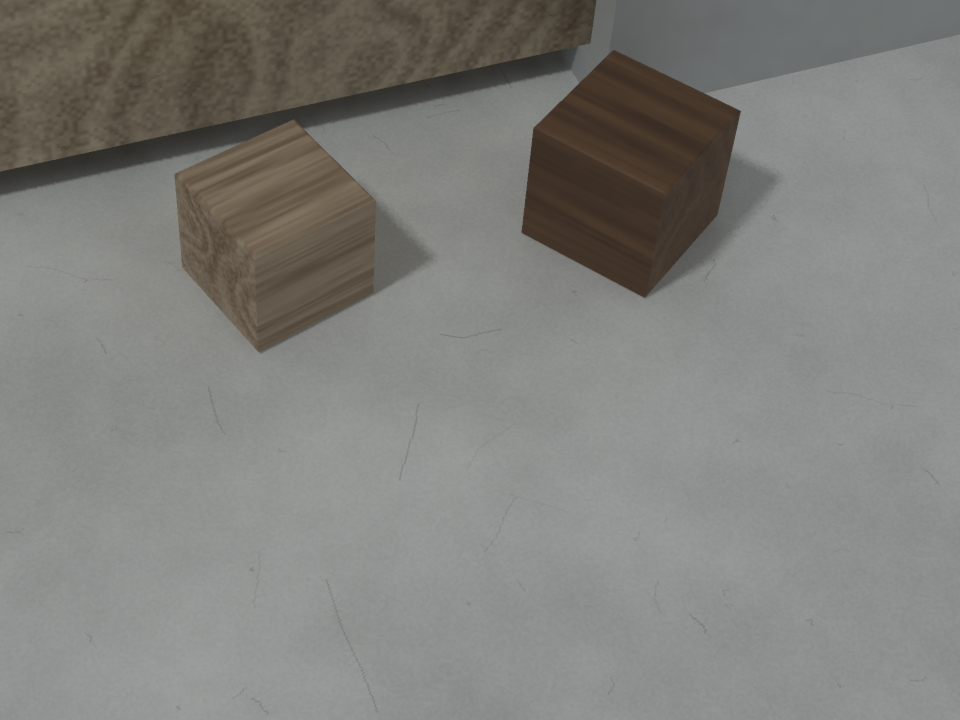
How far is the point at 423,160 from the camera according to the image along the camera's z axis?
0.433m

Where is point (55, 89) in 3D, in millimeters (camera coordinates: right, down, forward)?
(-91, -58, 398)

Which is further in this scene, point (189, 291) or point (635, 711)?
point (189, 291)

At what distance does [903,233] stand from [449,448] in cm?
12.4

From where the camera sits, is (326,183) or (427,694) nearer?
(427,694)

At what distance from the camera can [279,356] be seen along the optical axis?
391mm

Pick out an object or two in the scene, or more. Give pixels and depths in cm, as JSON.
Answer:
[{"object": "cube", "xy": [276, 233], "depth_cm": 37.3}]

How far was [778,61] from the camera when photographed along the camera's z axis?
0.456 meters

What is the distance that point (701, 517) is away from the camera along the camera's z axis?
371mm

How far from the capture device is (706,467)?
0.379m

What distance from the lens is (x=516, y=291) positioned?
40.8 cm

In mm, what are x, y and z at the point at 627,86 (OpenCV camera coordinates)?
(32, -59, 405)

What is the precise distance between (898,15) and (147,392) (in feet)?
0.689

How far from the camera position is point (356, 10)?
414 mm

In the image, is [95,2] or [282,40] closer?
[95,2]

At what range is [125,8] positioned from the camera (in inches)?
15.31

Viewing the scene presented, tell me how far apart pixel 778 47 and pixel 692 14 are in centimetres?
3.1
